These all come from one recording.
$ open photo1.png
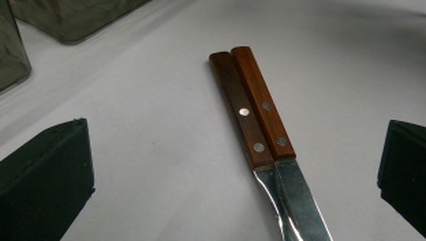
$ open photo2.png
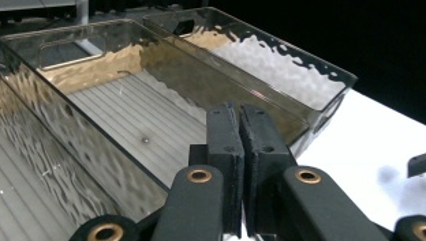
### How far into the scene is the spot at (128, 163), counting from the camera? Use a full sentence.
The spot at (128, 163) sits 0.192 metres from the camera.

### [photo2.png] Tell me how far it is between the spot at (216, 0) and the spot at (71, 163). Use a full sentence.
Measured in 3D, the distance from the spot at (216, 0) to the spot at (71, 163) is 1.438 metres.

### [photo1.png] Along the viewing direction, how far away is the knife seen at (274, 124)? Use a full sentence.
The camera depth at the knife seen at (274, 124) is 0.178 metres.

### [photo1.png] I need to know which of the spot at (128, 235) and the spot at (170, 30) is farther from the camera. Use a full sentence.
Of the spot at (128, 235) and the spot at (170, 30), the one farther from the camera is the spot at (170, 30).

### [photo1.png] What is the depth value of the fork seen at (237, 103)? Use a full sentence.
From the lens, the fork seen at (237, 103) is about 0.185 metres away.

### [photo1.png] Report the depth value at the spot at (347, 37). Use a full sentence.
The z-distance from the camera to the spot at (347, 37) is 0.284 metres.

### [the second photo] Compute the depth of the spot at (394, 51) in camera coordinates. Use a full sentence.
In camera coordinates, the spot at (394, 51) has a depth of 1.071 metres.

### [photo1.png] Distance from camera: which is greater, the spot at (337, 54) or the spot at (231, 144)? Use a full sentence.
Measured from the camera, the farther of the spot at (337, 54) and the spot at (231, 144) is the spot at (337, 54).

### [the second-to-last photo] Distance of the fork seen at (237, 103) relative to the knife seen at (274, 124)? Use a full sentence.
The fork seen at (237, 103) lies at a distance from the knife seen at (274, 124) of about 0.027 metres.

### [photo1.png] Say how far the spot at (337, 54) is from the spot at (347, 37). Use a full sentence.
The distance from the spot at (337, 54) to the spot at (347, 37) is 0.034 metres.

